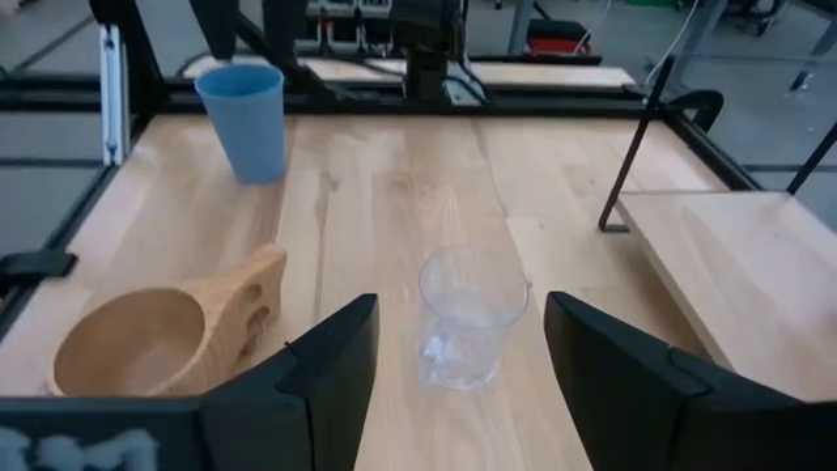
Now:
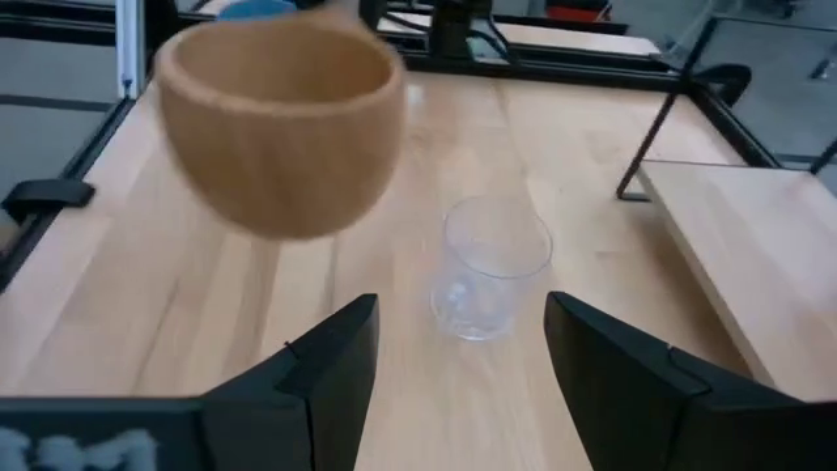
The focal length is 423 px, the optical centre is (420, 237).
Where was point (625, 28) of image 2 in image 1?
[599, 59]
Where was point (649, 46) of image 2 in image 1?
[622, 76]
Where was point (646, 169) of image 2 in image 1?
[623, 200]
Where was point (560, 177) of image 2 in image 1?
[541, 213]
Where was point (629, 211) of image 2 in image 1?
[613, 243]
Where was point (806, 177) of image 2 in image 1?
[784, 197]
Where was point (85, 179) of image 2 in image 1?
[67, 249]
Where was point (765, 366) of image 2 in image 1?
hidden
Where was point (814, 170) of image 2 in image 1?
[792, 190]
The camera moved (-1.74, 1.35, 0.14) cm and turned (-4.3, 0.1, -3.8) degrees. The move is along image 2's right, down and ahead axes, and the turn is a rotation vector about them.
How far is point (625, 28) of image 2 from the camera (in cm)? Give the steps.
Match in image 1: (599, 59)
Lens distortion: small
With the camera's turn undone = (599, 59) rotated by (4.3, -0.1, 3.8) degrees = (617, 33)
Parallax in x = 617 - 625 = -8 px, too small to triangulate
Estimated depth ≈ 77.5 cm
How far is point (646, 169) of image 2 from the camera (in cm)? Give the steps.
Match in image 1: (623, 200)
Lens distortion: small
With the camera's turn undone = (623, 200) rotated by (4.3, -0.1, 3.8) degrees = (627, 181)
Parallax in x = 627 - 646 = -19 px
Pixels from centre = 627 - 420 = 207 px
Depth = (focal length × move right - pixels from centre × move ahead) / parallax = (423 × (-1.74) - 207 × 0.14) / (-19) = (-736.02 - 28.98) / (-19) = -765 / (-19) = 40.3 cm
